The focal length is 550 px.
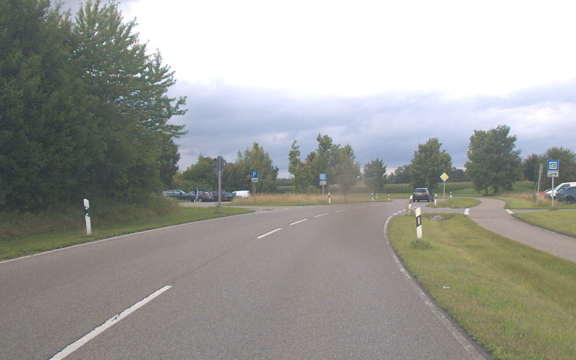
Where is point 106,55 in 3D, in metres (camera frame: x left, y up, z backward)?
(7.79, 5.06, -23.58)

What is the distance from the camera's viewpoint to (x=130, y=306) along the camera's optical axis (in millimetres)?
6868

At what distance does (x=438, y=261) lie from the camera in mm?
11292

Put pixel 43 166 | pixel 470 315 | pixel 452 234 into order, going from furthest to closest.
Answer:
pixel 452 234, pixel 43 166, pixel 470 315

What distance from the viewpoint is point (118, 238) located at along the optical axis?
1528 centimetres

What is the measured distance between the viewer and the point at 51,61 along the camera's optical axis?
1978 cm

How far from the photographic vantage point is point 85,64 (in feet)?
74.9

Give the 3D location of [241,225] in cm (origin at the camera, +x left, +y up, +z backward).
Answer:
(176, -165, -2097)

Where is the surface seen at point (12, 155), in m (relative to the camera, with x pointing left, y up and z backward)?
(8.82, 0.74, -17.61)

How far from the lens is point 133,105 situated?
2461 cm

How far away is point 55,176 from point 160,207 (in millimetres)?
10888

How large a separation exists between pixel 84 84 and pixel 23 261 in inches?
428

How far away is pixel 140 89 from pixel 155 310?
60.5 ft

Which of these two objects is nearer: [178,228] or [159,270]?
[159,270]

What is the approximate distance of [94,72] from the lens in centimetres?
2550

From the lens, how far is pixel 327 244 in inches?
575

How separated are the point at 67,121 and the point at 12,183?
2797 mm

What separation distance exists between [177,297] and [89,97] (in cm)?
1518

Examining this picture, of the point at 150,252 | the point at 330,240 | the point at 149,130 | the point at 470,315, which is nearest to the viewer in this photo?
the point at 470,315

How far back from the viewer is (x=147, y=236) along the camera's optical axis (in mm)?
15959

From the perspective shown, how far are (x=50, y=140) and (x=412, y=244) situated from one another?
1253 centimetres

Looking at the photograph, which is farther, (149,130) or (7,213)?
(149,130)
